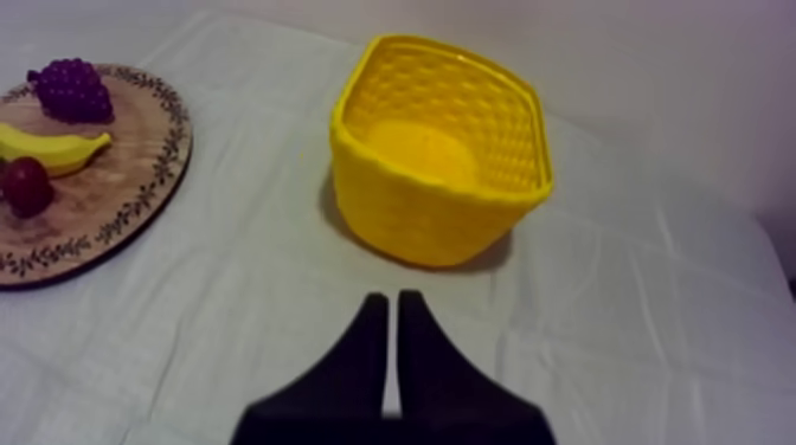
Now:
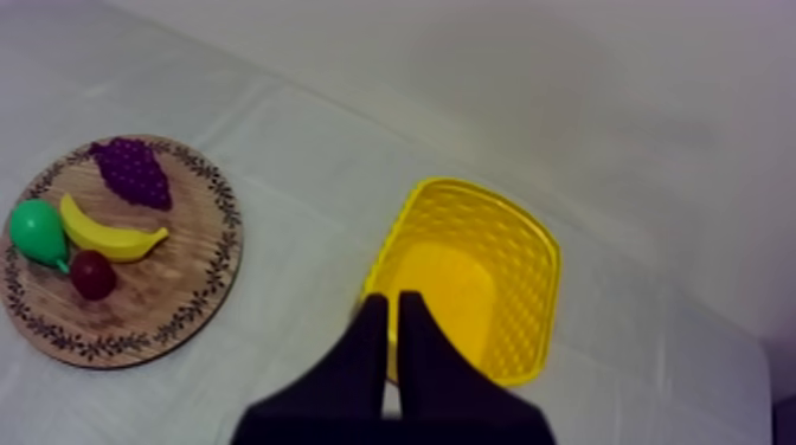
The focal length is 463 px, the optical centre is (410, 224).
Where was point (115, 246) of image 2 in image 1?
[53, 152]
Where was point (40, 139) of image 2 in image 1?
out of view
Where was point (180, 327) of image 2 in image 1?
[125, 223]
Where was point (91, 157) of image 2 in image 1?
[28, 89]
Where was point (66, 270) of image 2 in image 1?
[2, 193]
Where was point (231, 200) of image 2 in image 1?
[177, 101]
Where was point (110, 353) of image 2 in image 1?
[45, 263]
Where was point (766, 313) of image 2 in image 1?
[755, 181]
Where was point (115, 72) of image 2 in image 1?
[51, 26]
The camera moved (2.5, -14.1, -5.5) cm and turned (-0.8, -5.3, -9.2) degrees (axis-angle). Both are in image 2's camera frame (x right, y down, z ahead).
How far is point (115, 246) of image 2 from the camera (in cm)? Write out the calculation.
Same point in image 1: (53, 152)
Lens distortion: too large to triangulate
Depth ≈ 40.2 cm
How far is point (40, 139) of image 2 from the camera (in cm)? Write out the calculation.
Same point in image 1: out of view, so can't triangulate
Depth ≈ 46.7 cm
